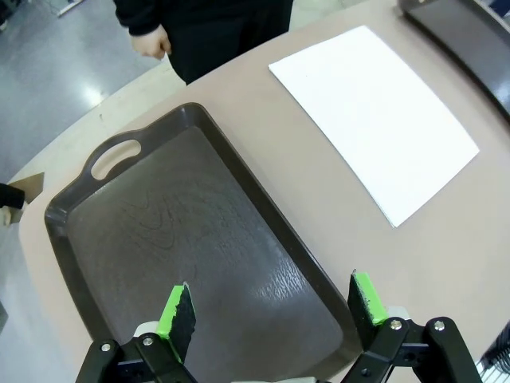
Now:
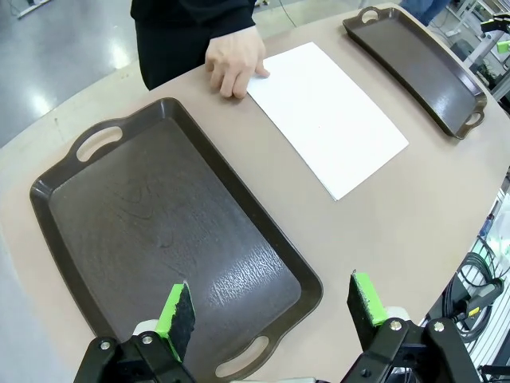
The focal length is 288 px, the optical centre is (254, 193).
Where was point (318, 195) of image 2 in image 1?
[372, 221]
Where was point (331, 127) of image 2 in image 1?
[390, 132]
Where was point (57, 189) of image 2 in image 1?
[73, 210]
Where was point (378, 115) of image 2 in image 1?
[446, 115]
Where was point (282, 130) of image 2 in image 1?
[330, 137]
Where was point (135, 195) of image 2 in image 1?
[154, 221]
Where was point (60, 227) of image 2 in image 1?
[77, 252]
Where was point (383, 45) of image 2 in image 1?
[445, 28]
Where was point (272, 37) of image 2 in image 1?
[315, 21]
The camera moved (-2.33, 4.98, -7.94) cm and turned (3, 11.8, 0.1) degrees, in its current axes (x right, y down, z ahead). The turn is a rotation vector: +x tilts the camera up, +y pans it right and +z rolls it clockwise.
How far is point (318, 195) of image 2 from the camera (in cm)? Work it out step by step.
In image 1: (372, 221)
Lens distortion: too large to triangulate
Estimated depth ≈ 44.1 cm
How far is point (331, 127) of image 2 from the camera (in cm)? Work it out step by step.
In image 1: (390, 132)
Lens distortion: too large to triangulate
Estimated depth ≈ 48.9 cm
